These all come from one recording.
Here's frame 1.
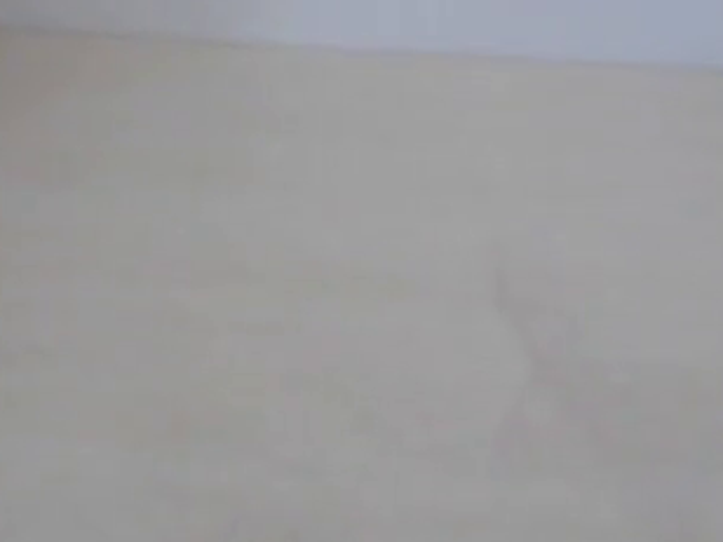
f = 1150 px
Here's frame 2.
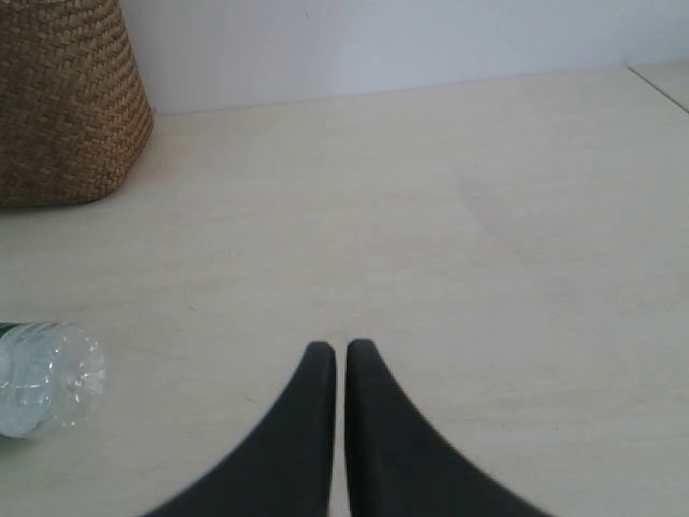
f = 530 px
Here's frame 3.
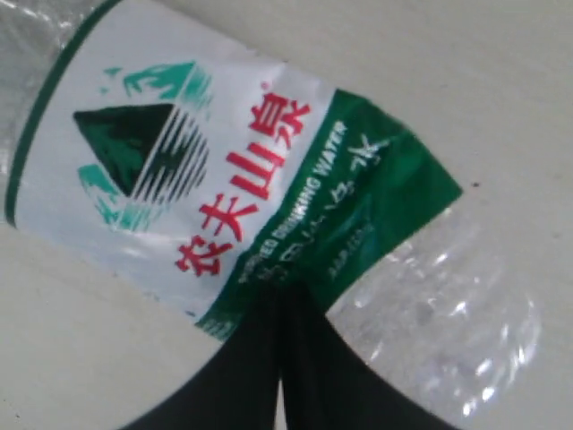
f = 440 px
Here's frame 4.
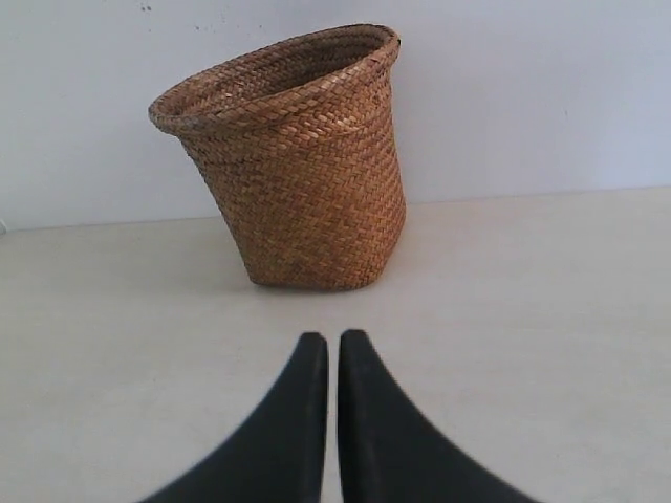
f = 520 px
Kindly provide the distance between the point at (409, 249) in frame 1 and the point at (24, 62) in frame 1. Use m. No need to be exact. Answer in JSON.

{"estimate_m": 0.26}

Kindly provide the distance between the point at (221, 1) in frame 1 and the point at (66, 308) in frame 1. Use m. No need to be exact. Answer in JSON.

{"estimate_m": 0.27}

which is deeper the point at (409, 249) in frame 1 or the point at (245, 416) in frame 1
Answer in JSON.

{"estimate": "point at (409, 249) in frame 1"}

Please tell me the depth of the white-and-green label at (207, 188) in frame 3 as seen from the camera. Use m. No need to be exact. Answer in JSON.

{"estimate_m": 0.09}

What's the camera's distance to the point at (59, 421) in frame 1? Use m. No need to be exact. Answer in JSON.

{"estimate_m": 0.38}

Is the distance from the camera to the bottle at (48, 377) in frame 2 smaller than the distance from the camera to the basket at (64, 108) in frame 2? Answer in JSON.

{"estimate": true}

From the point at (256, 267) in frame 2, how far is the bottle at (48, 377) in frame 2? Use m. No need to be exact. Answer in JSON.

{"estimate_m": 0.16}

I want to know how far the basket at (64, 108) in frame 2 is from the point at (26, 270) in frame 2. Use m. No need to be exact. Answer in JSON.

{"estimate_m": 0.14}

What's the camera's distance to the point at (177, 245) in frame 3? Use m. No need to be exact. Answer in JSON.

{"estimate_m": 0.10}

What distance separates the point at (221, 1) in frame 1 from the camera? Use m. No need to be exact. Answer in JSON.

{"estimate_m": 0.65}

